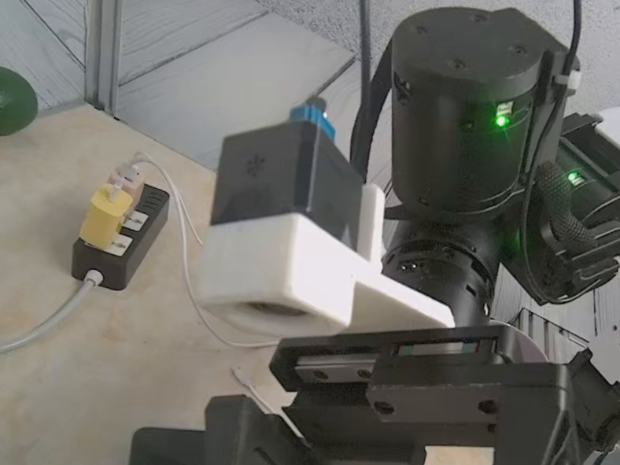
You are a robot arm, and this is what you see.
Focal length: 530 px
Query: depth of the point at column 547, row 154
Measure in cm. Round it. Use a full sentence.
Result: Judging by eye, the point at column 547, row 154 is 23 centimeters from the camera.
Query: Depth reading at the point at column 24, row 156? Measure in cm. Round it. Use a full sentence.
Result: From the lens, the point at column 24, row 156 is about 69 centimeters away.
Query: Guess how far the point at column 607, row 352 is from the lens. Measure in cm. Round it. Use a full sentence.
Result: The range from the camera to the point at column 607, row 352 is 47 centimeters.
